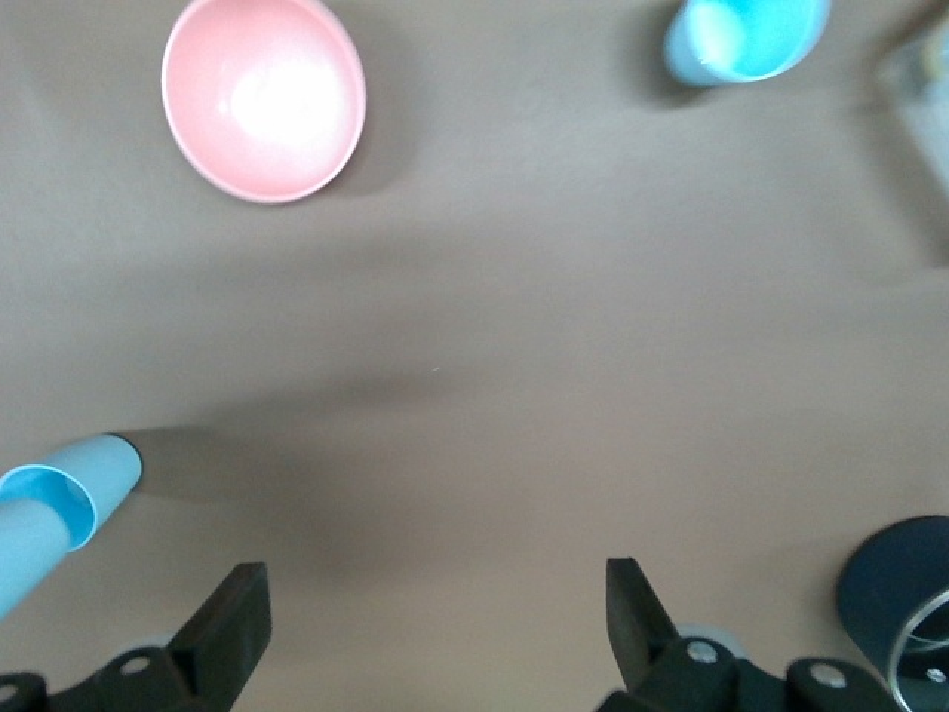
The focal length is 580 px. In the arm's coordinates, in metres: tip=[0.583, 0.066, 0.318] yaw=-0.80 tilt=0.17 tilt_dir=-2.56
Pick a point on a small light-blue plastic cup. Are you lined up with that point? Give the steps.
Small light-blue plastic cup: pixel (83, 481)
Where the gripper would land: (473, 322)
Gap right in the image ≈ -0.290 m
Gap up in the image ≈ -0.100 m
Image right, in the arm's axes = (cos(yaw), sin(yaw)) = (cos(-0.80), sin(-0.80)) = (0.697, -0.717)
Image up, in the arm's axes = (-sin(yaw), cos(yaw)) = (0.717, 0.697)
Move = gap right × image right + gap up × image up = -0.290 × (0.697, -0.717) + (-0.100) × (0.717, 0.697) = (-0.274, 0.138) m
Target = tip + move = (0.583, 0.066) + (-0.274, 0.138) = (0.309, 0.204) m
Distance to move = √((-0.274)² + 0.138²) = 0.307 m
Lined up (within 0.02 m)? 0.307 ≥ 0.02, so no
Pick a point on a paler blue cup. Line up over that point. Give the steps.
Paler blue cup: pixel (57, 500)
Where the gripper would land: (473, 322)
Gap right in the image ≈ -0.328 m
Gap up in the image ≈ -0.127 m
Image right, in the arm's axes = (cos(yaw), sin(yaw)) = (cos(-0.80), sin(-0.80)) = (0.697, -0.717)
Image up, in the arm's axes = (-sin(yaw), cos(yaw)) = (0.717, 0.697)
Move = gap right × image right + gap up × image up = -0.328 × (0.697, -0.717) + (-0.127) × (0.717, 0.697) = (-0.320, 0.147) m
Target = tip + move = (0.583, 0.066) + (-0.320, 0.147) = (0.263, 0.213) m
Distance to move = √((-0.320)² + 0.147²) = 0.352 m
Lined up before the move (within 0.02 m)? 0.352 ≥ 0.02, so no
